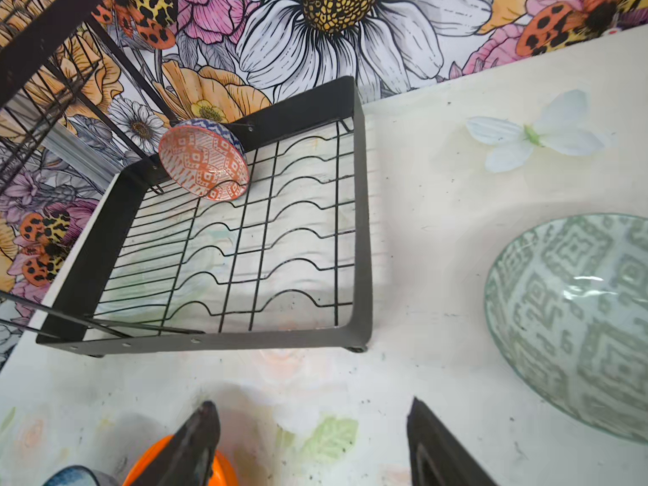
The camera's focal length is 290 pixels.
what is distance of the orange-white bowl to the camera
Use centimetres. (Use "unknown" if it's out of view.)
37.3

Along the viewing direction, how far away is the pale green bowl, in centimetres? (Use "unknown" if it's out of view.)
20.5

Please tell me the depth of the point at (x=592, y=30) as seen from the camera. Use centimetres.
34.0

